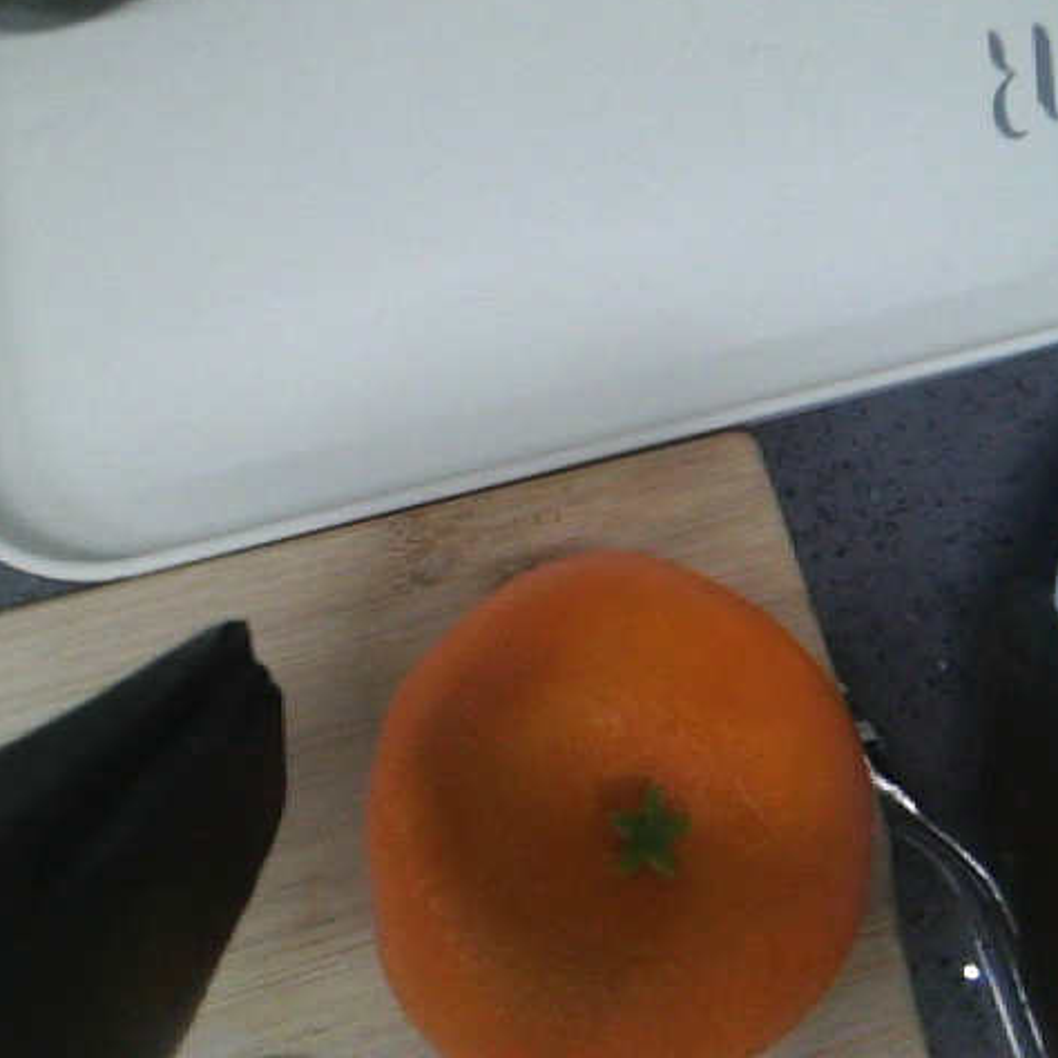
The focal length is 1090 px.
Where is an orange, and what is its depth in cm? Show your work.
Position in the image: (619, 795)
Edges: (369, 804), (871, 804)
Apparent span = 871 − 369 = 502 px
Physical span ≈ 6.9 cm
Distance from the camera = focal length × physical span ÷ apparent span = 1090 × 6.9 ÷ 502 = 15.0 cm
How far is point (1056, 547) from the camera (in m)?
0.229
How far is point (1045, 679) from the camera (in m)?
0.097
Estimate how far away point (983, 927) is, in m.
0.201
